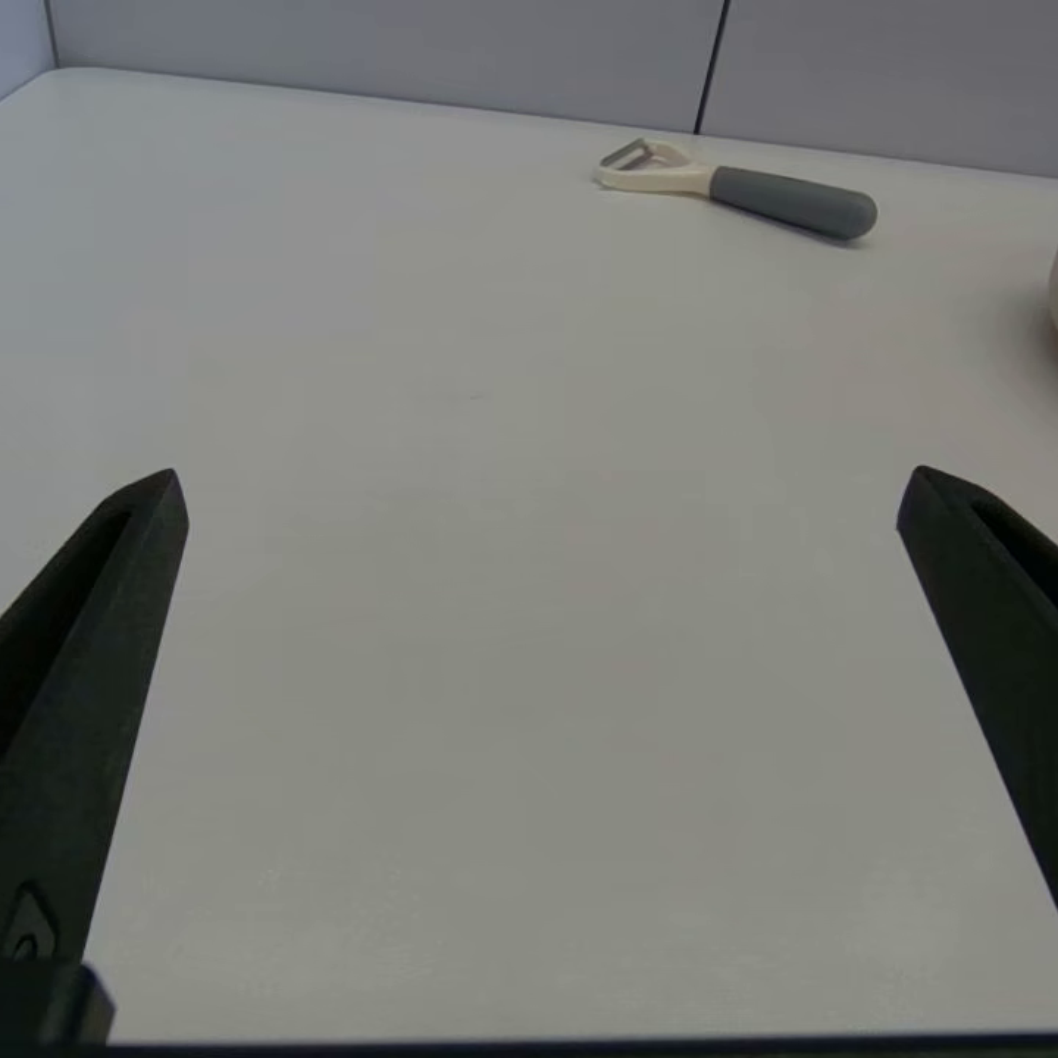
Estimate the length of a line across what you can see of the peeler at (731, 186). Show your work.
True span ≈ 14.9 cm
Edges: (605, 157), (875, 219)
Span in pixels = √((875 − 605)² + (219 − 157)²) = 277 px
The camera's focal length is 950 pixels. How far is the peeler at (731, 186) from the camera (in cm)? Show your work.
Depth = focal length × true span ÷ span in pixels = 950 × 14.9 ÷ 277 = 51.1 cm
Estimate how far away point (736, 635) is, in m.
0.259
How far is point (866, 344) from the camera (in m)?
0.397
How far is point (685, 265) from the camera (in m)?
0.442
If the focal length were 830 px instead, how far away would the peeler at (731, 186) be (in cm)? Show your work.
Depth = focal length × true span ÷ span in pixels = 830 × 14.9 ÷ 277 = 44.6 cm
